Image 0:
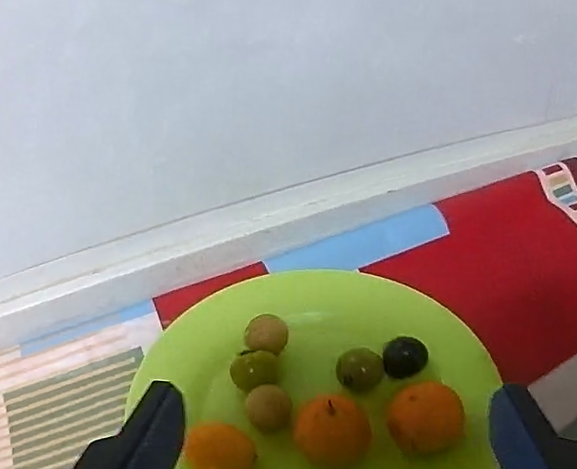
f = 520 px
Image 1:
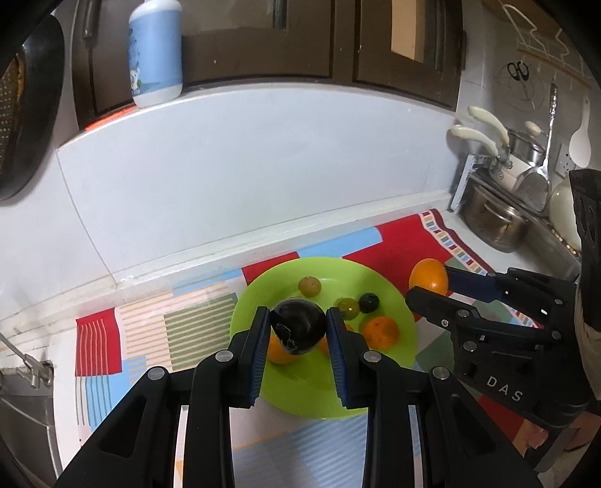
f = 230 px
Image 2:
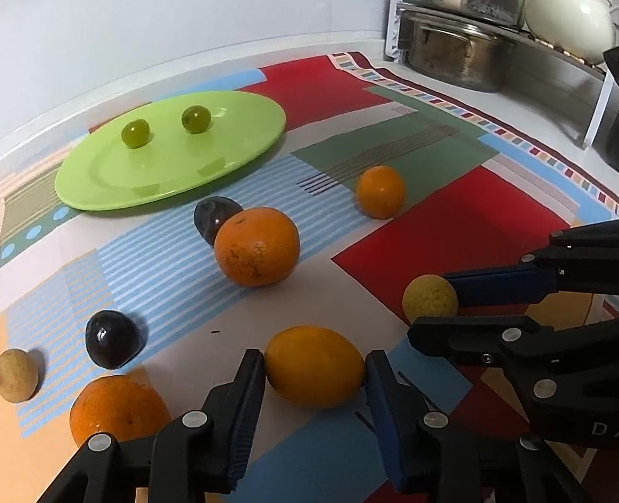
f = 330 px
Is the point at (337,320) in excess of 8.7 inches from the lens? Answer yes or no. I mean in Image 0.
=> Yes.
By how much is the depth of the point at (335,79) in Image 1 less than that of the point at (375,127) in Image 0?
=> 4.3 inches.
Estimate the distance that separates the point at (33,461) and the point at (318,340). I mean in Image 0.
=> 7.8 inches.
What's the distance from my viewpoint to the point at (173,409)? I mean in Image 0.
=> 4.3 inches.
